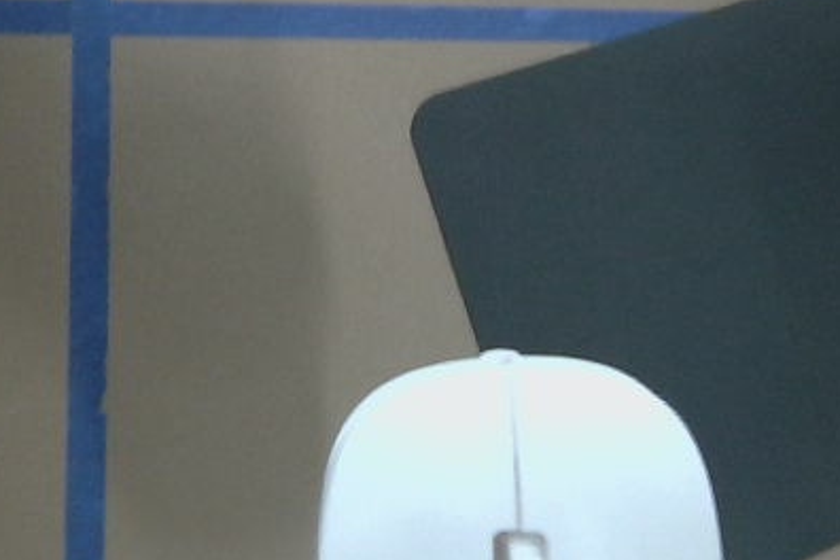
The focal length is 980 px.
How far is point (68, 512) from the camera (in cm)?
25.9
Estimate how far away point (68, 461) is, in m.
0.260
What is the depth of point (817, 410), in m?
0.301
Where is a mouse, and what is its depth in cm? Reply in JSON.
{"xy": [491, 474], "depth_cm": 14.2}
